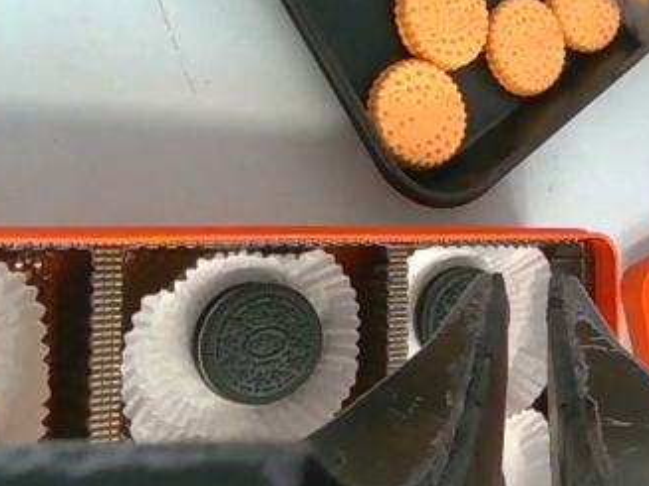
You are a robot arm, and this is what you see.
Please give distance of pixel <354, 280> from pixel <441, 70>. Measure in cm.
10.6

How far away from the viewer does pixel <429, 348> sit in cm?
10.9

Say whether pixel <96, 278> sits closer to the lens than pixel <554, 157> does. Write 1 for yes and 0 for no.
1

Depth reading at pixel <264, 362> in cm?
33.7

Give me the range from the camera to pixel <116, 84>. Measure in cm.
32.9

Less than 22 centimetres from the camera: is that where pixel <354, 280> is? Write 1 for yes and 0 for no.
0

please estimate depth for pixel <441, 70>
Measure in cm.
37.8

